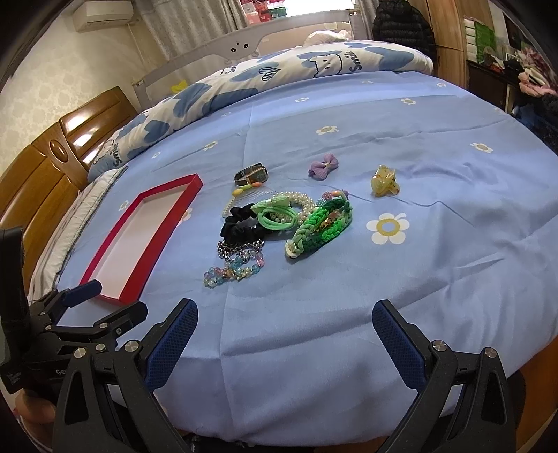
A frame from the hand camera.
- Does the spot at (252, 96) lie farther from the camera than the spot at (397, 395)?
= yes
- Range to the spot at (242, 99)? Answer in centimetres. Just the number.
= 79.5
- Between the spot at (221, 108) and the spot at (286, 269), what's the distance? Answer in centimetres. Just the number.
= 92.5
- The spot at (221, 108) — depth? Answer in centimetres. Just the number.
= 82.5
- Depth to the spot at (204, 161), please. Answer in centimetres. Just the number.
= 48.6
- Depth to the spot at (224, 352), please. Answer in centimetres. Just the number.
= 16.9
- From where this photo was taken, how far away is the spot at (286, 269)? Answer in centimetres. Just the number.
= 21.6
